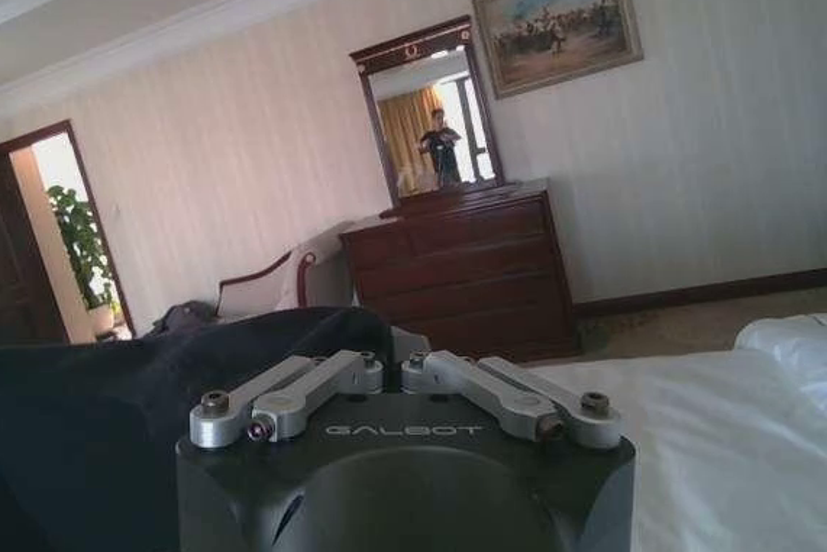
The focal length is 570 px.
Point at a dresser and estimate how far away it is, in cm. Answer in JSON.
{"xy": [465, 270], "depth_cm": 305.9}
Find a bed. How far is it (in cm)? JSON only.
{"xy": [726, 429], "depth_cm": 109.5}
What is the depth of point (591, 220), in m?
3.267
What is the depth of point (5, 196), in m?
4.634
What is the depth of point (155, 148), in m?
4.097
